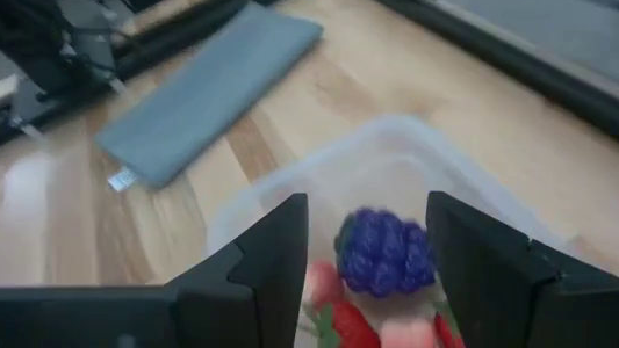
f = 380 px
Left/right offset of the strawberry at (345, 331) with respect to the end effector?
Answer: Left by 5mm.
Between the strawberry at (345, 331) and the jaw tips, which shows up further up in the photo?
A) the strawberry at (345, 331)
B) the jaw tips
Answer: B)
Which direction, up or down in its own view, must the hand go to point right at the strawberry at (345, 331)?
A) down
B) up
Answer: A)
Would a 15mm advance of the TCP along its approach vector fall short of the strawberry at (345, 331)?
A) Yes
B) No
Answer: A)
